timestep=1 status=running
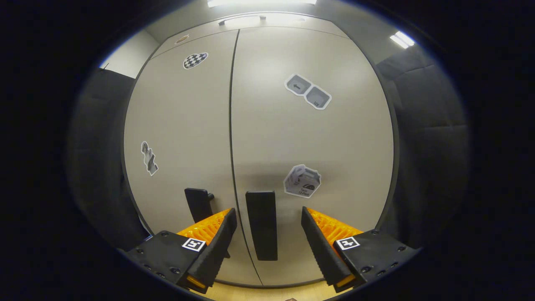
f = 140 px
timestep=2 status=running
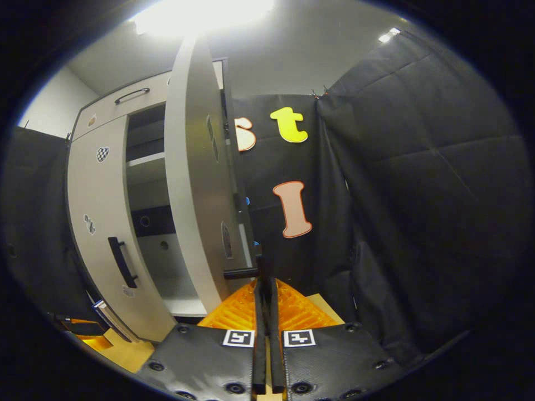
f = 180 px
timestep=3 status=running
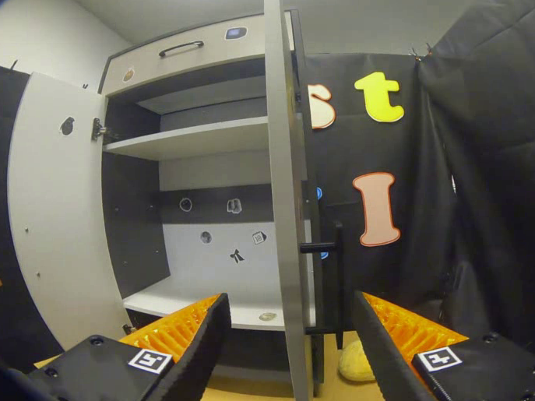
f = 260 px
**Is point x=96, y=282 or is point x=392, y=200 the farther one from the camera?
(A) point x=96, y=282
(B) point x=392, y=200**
B

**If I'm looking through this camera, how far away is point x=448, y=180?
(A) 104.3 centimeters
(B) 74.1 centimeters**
B

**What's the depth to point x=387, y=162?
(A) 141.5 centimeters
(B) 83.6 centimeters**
B

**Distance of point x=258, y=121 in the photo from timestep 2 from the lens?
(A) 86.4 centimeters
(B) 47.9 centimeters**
A

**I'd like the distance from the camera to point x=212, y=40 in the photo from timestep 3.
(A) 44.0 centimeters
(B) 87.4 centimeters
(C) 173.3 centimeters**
A

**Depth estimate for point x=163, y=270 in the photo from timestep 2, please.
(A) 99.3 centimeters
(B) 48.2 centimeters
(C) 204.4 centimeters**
B

